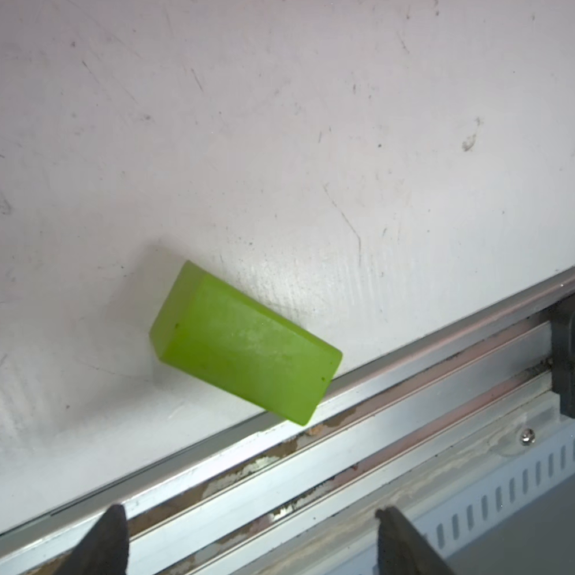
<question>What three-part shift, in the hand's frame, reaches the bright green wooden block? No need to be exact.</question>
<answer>1 cm to the left, 2 cm up, 5 cm forward.</answer>
